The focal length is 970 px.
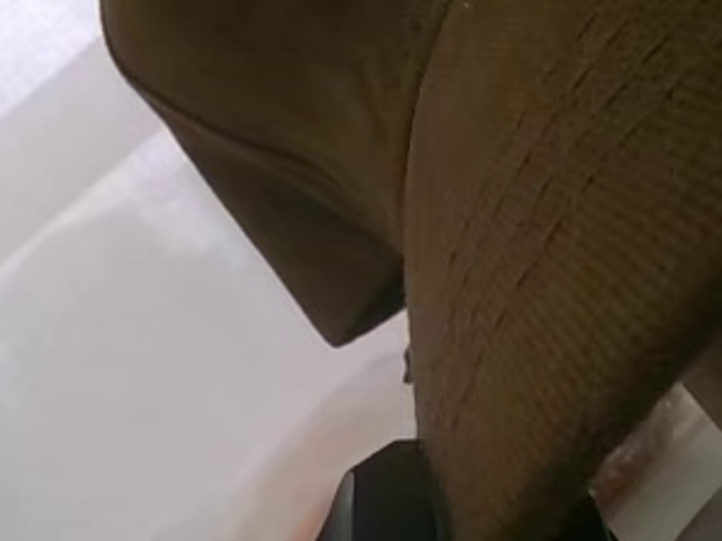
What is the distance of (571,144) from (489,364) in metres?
0.017

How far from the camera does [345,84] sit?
5.33 inches

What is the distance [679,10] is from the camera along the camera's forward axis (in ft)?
0.211

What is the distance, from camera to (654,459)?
0.382 m

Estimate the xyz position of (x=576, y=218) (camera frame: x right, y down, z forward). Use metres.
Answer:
(0.015, -0.003, 0.066)

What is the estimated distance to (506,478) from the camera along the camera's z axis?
67 mm

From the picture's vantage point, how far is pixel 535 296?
0.224ft

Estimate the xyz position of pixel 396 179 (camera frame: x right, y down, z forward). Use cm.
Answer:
(0.5, -1.2, 13.2)

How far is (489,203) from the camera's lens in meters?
0.078

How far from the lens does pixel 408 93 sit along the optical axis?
0.390ft

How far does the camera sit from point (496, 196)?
0.252ft

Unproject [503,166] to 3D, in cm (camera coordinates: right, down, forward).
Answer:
(1.1, -0.8, 7.7)

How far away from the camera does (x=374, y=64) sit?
125mm

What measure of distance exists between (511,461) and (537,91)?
0.028m
